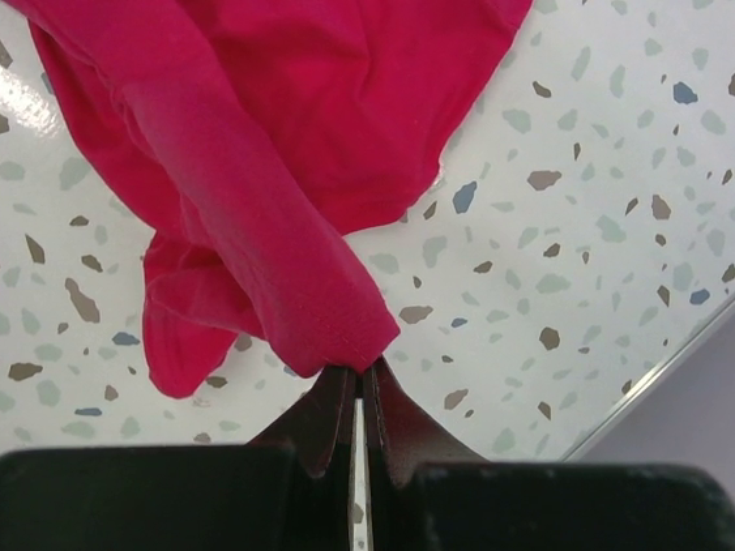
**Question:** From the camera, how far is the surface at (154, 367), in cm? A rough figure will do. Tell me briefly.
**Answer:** Estimated at 31 cm.

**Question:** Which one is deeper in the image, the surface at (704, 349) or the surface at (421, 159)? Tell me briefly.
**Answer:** That would be the surface at (704, 349).

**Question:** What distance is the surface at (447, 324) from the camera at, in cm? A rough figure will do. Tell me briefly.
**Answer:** Maybe 35 cm.

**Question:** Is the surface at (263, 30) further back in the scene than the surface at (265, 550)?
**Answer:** Yes

